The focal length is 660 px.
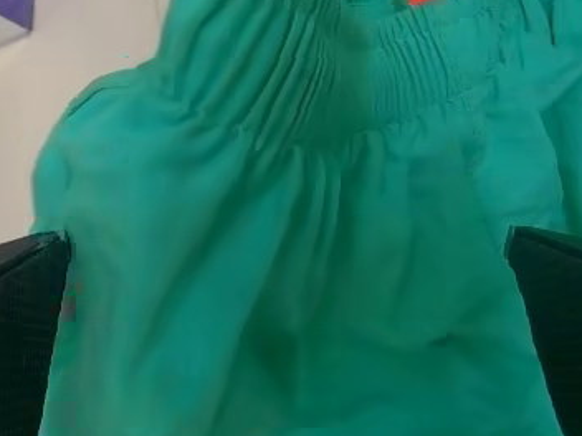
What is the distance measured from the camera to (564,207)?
20.6 cm

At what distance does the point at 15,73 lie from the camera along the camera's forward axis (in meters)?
0.410

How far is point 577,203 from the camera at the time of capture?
0.204m

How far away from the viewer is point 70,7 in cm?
39.7

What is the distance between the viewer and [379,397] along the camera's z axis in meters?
0.209

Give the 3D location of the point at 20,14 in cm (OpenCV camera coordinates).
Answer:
(-17.4, -13.2, 40.1)

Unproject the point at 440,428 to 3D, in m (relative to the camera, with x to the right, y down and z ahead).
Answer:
(0.046, 0.066, 0.209)

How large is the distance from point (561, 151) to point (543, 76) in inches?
0.95

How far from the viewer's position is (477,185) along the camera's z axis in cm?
20.0

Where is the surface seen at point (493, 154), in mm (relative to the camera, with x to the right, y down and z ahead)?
(61, -19, 203)

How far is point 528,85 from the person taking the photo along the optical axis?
20.8cm

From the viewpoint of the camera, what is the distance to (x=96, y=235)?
9.5 centimetres

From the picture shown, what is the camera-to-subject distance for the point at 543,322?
0.100 meters
